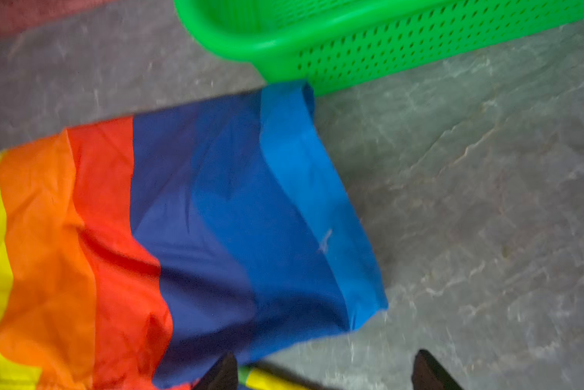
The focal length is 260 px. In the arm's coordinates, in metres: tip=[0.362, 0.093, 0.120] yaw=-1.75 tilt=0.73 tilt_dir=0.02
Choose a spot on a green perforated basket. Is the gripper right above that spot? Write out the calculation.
Green perforated basket: at (370, 39)
Where the gripper would land: (340, 330)
Gap right in the image ≈ 0.029 m
Gap up in the image ≈ 0.180 m
Image right, in the arm's axes = (cos(yaw), sin(yaw)) = (cos(-1.75), sin(-1.75)) = (-0.178, -0.984)
Image up, in the arm's axes = (-sin(yaw), cos(yaw)) = (0.984, -0.178)
Move = gap right × image right + gap up × image up = 0.029 × (-0.178, -0.984) + 0.180 × (0.984, -0.178) = (0.172, -0.061) m
Target = tip + move = (0.362, 0.093) + (0.172, -0.061) = (0.534, 0.032) m
Distance to move = √(0.172² + (-0.061)²) = 0.182 m
Lined up (within 0.02 m)? 0.182 ≥ 0.02, so no
